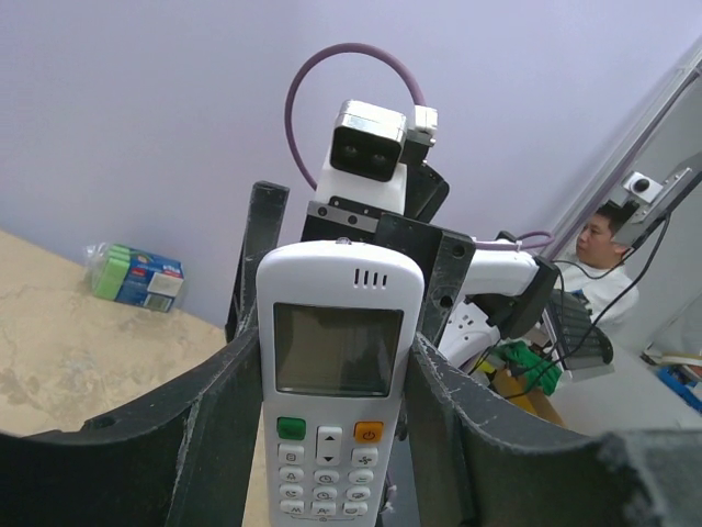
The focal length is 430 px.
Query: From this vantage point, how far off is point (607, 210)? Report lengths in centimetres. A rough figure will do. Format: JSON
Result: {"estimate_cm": 81}
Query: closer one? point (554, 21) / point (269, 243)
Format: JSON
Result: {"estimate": "point (269, 243)"}
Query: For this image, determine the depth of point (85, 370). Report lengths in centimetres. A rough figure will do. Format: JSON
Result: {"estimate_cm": 56}
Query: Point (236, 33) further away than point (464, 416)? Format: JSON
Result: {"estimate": true}
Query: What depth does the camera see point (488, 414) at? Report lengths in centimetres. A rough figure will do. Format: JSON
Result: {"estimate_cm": 8}
